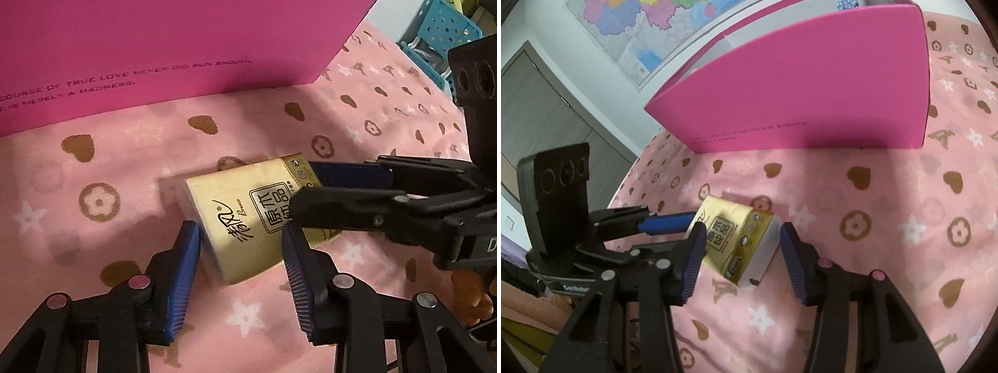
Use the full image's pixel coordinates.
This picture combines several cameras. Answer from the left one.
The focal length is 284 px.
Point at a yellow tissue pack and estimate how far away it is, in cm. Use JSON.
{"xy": [241, 223], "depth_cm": 12.2}
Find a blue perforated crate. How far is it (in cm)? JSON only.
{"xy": [444, 30], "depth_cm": 65.7}
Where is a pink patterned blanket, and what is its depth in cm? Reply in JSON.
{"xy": [57, 201], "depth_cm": 11.9}
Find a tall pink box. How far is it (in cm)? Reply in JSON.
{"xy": [131, 39], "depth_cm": 12.6}
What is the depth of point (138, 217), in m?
0.13
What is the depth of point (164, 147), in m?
0.16
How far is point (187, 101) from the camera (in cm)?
18.8
